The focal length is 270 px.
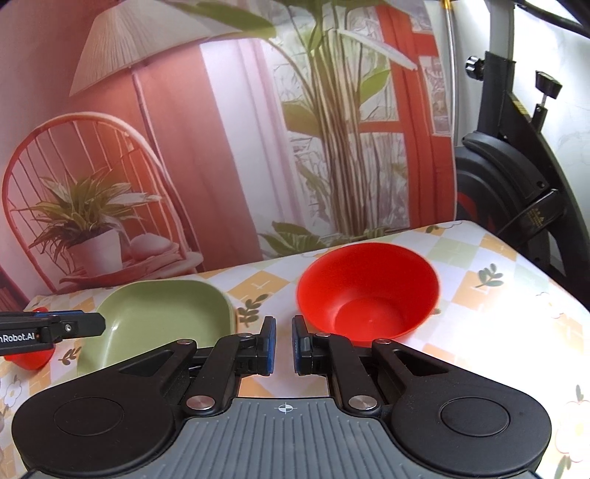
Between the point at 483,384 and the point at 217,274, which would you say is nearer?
the point at 483,384

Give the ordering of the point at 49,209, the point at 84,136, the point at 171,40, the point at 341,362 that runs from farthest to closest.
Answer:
the point at 49,209 > the point at 84,136 > the point at 171,40 > the point at 341,362

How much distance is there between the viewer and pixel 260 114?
1.261 feet

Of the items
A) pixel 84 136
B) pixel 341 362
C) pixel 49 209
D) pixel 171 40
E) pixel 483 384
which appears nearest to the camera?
pixel 483 384

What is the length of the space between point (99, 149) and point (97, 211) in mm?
123

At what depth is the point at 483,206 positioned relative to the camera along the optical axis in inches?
18.77

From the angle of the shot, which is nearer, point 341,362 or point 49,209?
point 341,362

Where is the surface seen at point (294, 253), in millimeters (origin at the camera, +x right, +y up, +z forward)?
(22, 7, 507)

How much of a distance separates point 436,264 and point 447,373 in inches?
10.16

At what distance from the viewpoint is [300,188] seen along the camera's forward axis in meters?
0.46

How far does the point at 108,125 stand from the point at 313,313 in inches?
16.36

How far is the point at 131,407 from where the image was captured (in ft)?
0.16

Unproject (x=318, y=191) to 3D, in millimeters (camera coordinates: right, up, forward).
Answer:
(62, 111, 460)

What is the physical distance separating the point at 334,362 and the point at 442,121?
1.627 feet

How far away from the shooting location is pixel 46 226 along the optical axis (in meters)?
0.41

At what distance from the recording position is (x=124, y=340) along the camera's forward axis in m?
0.24

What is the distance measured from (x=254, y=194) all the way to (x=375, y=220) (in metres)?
0.23

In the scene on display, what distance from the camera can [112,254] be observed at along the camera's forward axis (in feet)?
1.59

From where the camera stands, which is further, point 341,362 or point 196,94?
point 196,94

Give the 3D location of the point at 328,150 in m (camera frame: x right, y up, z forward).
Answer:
(0.075, 0.173, 0.420)

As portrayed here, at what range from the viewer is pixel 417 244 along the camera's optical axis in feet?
1.05

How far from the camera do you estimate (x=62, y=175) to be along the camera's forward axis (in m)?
0.37

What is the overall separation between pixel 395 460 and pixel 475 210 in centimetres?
64.6
